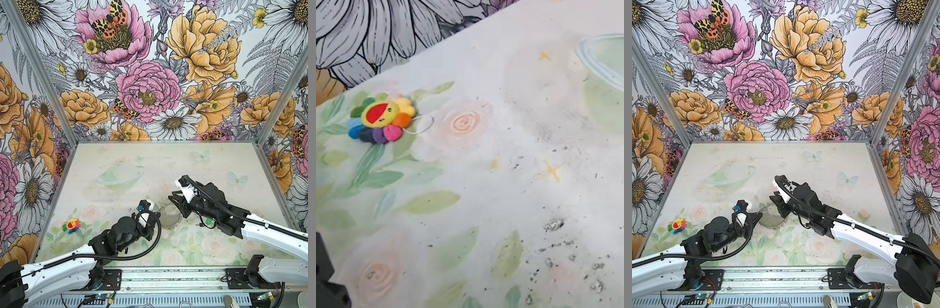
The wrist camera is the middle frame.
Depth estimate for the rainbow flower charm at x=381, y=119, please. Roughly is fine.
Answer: The camera is 54 centimetres from the rainbow flower charm at x=381, y=119.
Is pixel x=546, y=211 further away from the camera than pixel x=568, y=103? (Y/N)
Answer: N.
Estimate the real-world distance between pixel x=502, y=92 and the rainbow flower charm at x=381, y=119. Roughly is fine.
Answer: Somewhere around 14 centimetres.
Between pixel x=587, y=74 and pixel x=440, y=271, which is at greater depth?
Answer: That's pixel x=587, y=74.
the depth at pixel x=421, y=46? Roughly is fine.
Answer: 71 centimetres from the camera.
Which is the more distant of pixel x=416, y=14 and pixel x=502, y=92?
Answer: Pixel x=416, y=14 is more distant.
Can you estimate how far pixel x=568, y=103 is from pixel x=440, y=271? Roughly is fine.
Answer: I'd say 21 centimetres.
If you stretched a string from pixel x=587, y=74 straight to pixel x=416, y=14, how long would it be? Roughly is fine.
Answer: 31 centimetres or so.
